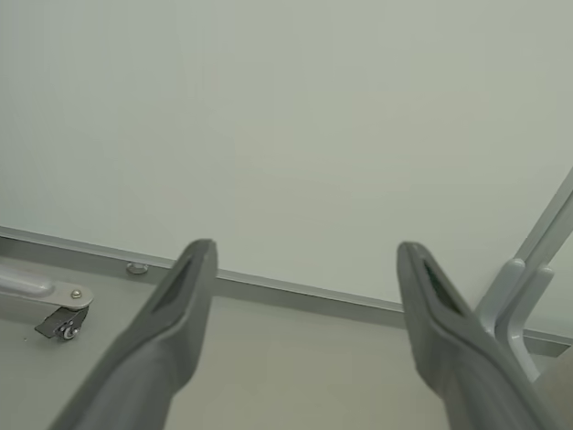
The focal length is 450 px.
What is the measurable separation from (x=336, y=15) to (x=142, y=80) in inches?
10.44

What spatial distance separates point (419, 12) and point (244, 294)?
542 millimetres

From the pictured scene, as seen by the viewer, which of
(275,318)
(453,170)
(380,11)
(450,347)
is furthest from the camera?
(275,318)

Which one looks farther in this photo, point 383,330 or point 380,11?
point 383,330

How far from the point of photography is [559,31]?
1.979 ft

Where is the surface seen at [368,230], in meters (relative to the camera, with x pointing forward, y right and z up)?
(0.744, 0.137, -0.026)

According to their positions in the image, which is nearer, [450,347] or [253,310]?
[450,347]

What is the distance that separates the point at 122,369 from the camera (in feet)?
0.25

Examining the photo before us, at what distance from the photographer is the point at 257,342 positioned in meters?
0.75

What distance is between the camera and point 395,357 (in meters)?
0.82

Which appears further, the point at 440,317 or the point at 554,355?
the point at 554,355

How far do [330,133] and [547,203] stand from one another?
1.304ft

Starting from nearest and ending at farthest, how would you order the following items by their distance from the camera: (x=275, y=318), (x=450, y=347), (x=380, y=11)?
1. (x=450, y=347)
2. (x=380, y=11)
3. (x=275, y=318)

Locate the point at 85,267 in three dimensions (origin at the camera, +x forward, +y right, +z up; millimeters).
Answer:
(780, -349, -92)

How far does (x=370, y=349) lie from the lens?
81.5 cm

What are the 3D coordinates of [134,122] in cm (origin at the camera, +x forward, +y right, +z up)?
(62.5, -20.8, 12.7)

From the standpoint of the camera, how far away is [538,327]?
88.3 cm

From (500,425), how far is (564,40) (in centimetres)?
70.2

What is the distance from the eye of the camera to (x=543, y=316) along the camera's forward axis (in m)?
0.87

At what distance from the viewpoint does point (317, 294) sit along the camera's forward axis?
2.652 feet

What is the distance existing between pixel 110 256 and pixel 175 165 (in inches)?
8.09

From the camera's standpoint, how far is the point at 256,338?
75.9 centimetres

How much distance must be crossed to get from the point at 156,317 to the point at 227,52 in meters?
0.55
